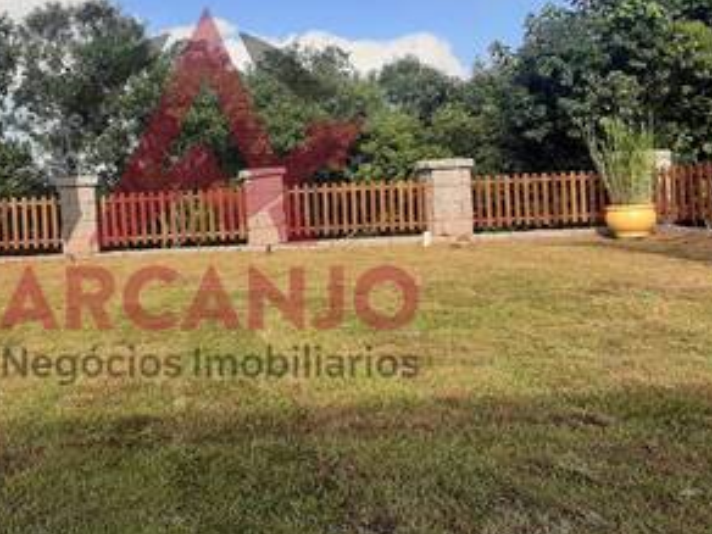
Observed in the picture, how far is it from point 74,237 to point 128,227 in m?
0.96

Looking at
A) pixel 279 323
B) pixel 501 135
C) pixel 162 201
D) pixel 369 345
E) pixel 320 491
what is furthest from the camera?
pixel 501 135

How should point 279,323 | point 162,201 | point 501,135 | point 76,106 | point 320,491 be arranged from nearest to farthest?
point 320,491 < point 279,323 < point 162,201 < point 501,135 < point 76,106

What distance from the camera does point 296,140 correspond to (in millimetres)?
19568

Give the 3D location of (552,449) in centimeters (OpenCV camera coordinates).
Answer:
(58, 56, 251)

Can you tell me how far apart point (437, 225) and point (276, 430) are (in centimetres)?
1084

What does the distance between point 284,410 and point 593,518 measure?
125 centimetres

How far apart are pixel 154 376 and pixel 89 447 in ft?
3.38

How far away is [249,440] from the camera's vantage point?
258 centimetres

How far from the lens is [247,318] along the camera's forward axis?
514cm

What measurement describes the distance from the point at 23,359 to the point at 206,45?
9503 mm

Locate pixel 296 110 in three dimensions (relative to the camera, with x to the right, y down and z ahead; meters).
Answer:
(-1.81, -4.56, 21.11)

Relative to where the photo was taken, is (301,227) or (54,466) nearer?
(54,466)

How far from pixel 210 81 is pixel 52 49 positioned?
7.16m

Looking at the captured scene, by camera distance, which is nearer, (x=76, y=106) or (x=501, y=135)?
(x=501, y=135)

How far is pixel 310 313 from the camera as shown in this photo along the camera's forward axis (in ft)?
17.5

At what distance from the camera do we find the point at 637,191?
12704 mm

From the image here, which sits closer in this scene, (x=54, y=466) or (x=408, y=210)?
(x=54, y=466)

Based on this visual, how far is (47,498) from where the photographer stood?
79.3 inches

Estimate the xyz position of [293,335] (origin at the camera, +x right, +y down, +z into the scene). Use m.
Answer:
(-0.40, 0.41, 4.50)

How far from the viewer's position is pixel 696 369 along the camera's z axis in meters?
3.57

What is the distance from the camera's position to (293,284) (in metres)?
7.15

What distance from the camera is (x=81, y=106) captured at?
2061 centimetres
